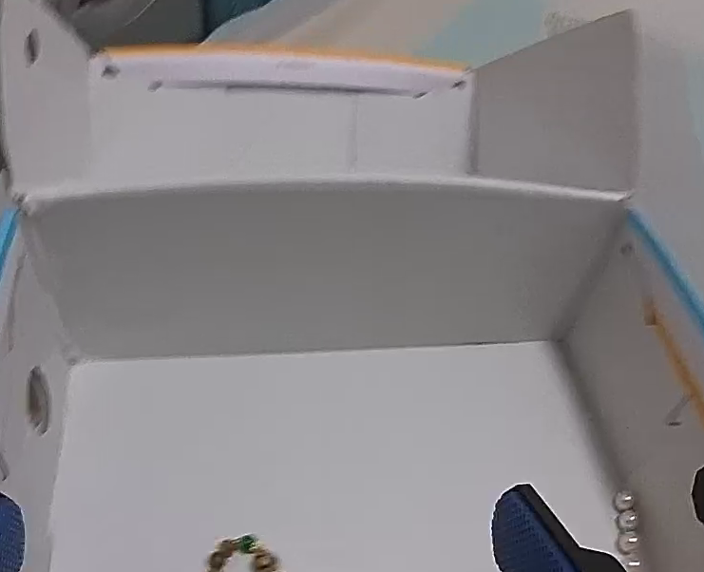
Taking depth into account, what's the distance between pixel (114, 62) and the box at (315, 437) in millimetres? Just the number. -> 355
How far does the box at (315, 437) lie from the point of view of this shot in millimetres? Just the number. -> 313
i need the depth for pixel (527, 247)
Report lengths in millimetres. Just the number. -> 330
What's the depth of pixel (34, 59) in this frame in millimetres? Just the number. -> 279
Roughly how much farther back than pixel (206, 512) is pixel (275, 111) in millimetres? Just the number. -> 218
